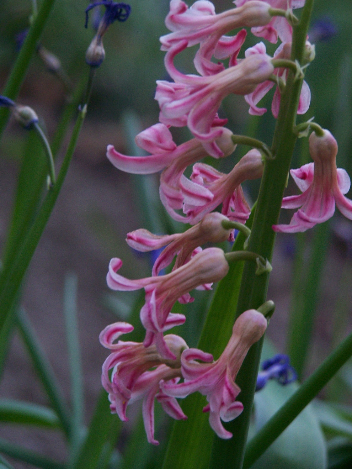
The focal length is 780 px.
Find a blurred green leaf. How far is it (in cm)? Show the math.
Pixel: (73, 356)
Opposite edges: (69, 274), (74, 450)
Apparent size = √((74 - 69)² + (450 - 274)²) = 176 px
Real size ≈ 7.2 cm
Distance from the camera = focal length × real size / apparent size = 780 × 7.2 / 176 = 31.9 cm
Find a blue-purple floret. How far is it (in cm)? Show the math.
Pixel: (276, 371)
Opposite edges: (257, 379), (290, 366)
Apparent size = √((290 - 257)² + (379 - 366)²) = 35 px
Real size ≈ 1.2 cm
Distance from the camera = focal length × real size / apparent size = 780 × 1.2 / 35 = 26.7 cm
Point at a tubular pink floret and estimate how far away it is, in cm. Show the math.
Pixel: (219, 372)
Opposite edges: (203, 411), (254, 309)
Apparent size = √((254 - 203)² + (411 - 309)²) = 114 px
Real size ≈ 2.4 cm
Distance from the camera = focal length × real size / apparent size = 780 × 2.4 / 114 = 16.4 cm
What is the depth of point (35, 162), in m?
0.27
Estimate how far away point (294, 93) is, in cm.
17.1
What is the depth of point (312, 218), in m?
0.17
